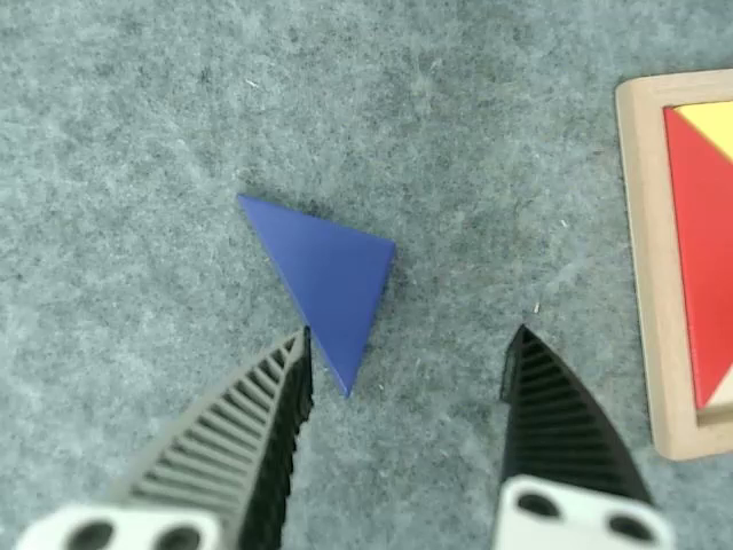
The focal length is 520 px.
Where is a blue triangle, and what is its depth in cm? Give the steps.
Pixel: (326, 276)
Edges: (292, 296), (392, 241)
Size in the image = sqrt((392 - 292)^2 + (296 - 241)^2) = 114 px
Real size: about 3.3 cm
Depth = focal length * real size / size in the image = 520 * 3.3 / 114 = 15.1 cm
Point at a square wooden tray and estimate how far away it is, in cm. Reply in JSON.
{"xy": [641, 229], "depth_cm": 16.6}
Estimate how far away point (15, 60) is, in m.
0.149
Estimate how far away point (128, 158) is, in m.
0.153
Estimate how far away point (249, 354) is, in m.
0.156
